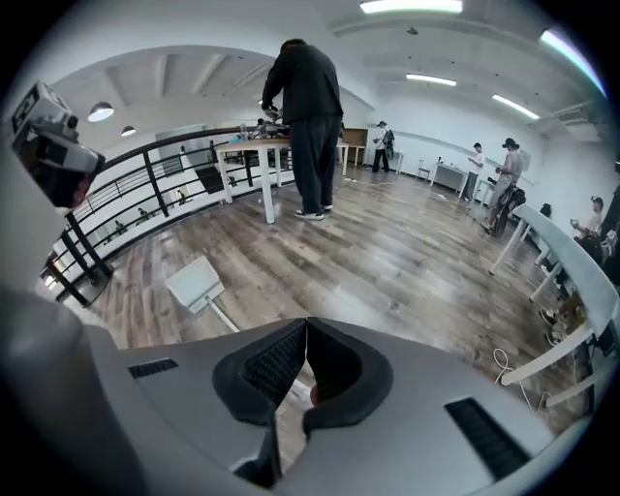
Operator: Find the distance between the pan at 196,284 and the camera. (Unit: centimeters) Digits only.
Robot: 64.1
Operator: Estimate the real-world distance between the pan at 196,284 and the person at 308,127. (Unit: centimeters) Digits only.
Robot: 126.9
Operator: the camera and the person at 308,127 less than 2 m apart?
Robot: Yes
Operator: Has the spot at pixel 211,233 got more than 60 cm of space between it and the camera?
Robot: Yes
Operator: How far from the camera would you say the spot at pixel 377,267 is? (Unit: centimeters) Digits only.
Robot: 97.9
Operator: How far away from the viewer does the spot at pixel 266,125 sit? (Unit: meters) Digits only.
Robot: 1.169
